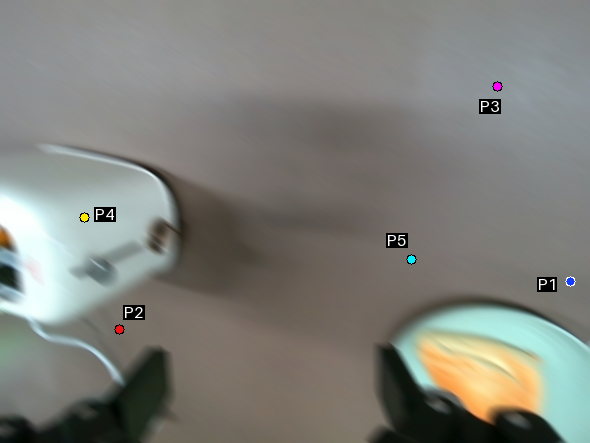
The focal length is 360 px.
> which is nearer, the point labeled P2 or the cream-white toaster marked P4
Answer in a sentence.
The nearer one is the cream-white toaster marked P4.
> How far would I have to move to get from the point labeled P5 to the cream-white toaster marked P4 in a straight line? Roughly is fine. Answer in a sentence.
It comes to 312 millimetres.
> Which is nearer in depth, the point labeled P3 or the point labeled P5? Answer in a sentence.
The point labeled P3 is closer.
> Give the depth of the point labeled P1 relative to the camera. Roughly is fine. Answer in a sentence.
The point labeled P1 sits about 314 millimetres away.
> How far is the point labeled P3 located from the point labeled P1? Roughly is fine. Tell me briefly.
approx 184 millimetres
